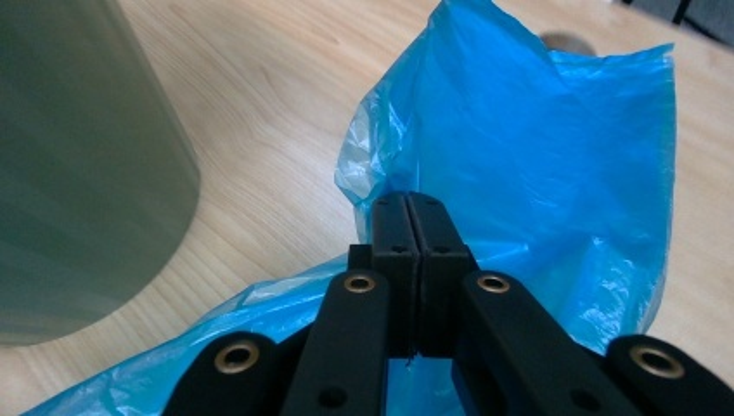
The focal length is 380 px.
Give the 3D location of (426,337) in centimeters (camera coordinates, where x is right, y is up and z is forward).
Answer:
(1.3, -2.8, 8.1)

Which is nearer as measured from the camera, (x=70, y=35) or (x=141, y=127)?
(x=70, y=35)

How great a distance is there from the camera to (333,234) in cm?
21.9

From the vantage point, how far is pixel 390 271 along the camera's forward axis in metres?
0.080

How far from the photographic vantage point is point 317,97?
10.58 inches

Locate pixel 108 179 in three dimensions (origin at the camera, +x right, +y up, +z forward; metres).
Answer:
(-0.106, 0.012, 0.153)

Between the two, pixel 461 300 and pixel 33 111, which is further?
pixel 33 111

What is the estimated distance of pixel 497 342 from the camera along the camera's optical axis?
0.057m

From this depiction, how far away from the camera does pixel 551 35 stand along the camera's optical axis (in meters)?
0.298

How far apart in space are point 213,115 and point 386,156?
0.544ft

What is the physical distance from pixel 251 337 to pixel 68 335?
19.3 cm

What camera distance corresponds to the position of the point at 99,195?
0.497 feet

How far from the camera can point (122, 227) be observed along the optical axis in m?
0.171

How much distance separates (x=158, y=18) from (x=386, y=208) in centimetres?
31.6

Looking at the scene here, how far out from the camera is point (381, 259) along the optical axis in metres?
0.080

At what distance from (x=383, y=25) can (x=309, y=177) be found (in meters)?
0.154

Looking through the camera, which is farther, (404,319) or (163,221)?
(163,221)

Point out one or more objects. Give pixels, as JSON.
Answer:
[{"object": "blue film", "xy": [520, 156]}]
